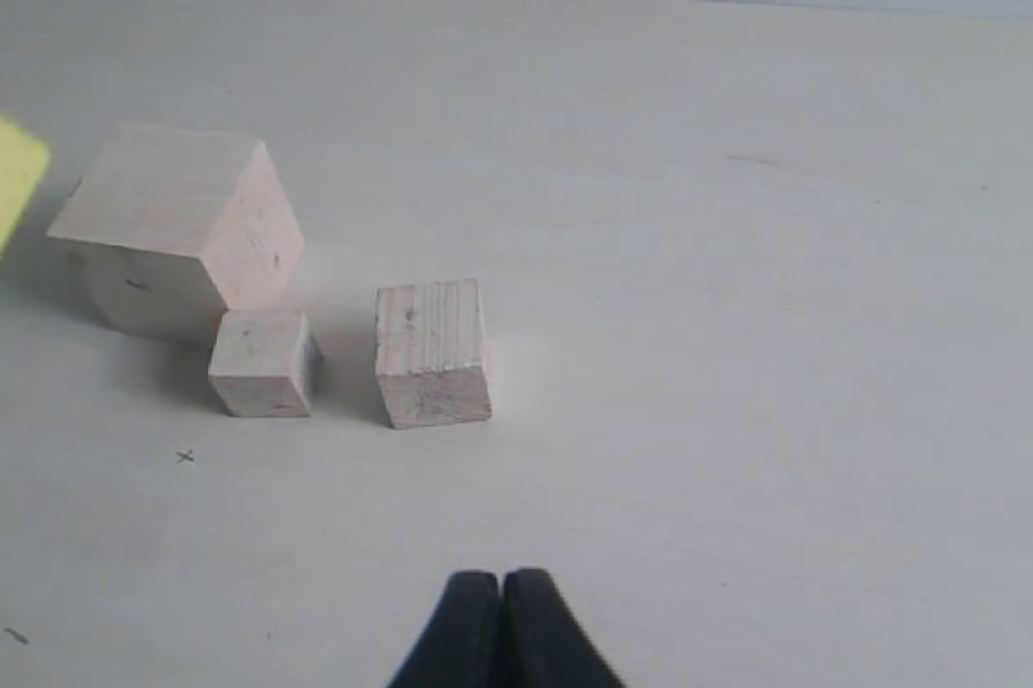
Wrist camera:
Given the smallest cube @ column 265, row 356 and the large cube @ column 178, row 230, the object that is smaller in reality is the smallest cube.
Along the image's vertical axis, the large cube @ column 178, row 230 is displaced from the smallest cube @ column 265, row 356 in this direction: up.
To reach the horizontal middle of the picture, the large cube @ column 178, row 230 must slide right.
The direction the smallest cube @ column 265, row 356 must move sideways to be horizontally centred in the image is right.
